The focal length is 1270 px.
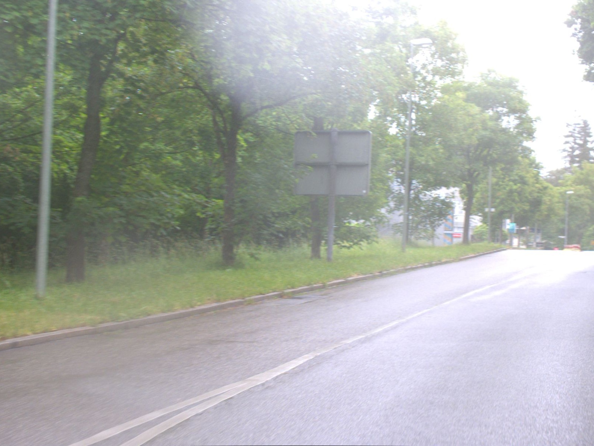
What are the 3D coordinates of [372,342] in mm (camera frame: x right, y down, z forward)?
(951, 1490, 15923)

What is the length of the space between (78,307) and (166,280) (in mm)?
7635

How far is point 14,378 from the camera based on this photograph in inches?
468

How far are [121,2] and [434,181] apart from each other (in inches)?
1614

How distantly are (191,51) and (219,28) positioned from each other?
4823mm

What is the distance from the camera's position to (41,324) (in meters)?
15.8

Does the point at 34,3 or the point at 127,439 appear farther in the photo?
the point at 34,3

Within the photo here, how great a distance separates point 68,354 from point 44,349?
687 millimetres

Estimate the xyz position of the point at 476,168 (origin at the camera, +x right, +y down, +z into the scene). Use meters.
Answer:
(9.05, -2.71, 64.15)

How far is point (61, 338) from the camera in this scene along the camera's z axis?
15480mm

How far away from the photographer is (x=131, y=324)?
17.7 metres

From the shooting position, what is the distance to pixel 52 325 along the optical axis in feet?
52.5

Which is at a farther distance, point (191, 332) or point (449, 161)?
point (449, 161)

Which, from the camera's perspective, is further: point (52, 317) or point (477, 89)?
point (477, 89)

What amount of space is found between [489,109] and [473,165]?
364cm

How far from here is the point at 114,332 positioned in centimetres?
1699

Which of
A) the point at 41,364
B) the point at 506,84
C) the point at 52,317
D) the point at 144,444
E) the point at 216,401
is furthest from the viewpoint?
the point at 506,84

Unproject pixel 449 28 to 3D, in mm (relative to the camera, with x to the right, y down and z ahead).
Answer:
(7679, -9728, 63973)

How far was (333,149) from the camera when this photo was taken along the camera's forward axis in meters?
39.6

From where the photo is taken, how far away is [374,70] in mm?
36971

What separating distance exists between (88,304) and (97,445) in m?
11.5

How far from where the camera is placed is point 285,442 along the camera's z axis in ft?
28.0

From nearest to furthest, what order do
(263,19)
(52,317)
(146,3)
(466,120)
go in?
1. (52,317)
2. (146,3)
3. (263,19)
4. (466,120)
